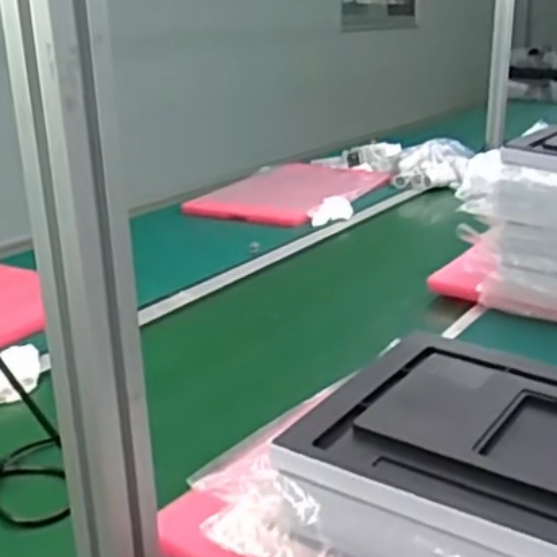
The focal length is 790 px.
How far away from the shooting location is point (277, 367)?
1.052 metres

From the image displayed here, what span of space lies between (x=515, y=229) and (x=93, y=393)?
2.620ft

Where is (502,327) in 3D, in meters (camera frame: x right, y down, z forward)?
(0.335, 0.073, 1.159)

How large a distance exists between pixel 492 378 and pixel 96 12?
18.30 inches

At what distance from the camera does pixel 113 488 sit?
0.512m

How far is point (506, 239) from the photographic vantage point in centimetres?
114.6

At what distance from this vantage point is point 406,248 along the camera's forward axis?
152.4 centimetres

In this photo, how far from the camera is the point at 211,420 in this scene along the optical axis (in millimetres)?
946

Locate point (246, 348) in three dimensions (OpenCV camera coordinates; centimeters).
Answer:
(-4.1, 9.2, 104.0)

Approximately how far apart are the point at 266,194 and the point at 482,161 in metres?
0.965

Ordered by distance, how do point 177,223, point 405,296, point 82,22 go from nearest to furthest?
point 82,22 < point 405,296 < point 177,223

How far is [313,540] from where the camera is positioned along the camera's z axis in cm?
58.0

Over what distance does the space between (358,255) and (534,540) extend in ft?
3.031

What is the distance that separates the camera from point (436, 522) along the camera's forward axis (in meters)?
0.553

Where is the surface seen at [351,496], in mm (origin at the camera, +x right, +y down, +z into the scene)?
(55, 163, 586)

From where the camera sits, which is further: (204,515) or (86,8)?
(204,515)

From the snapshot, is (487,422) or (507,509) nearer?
(507,509)

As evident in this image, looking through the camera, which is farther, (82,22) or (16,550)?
(16,550)

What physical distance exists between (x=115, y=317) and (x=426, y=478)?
26.4 cm

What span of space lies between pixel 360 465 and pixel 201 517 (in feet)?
0.479

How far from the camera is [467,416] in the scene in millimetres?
643

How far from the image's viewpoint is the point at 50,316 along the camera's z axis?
1.590 ft

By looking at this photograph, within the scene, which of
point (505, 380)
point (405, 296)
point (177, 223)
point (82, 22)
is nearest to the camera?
point (82, 22)
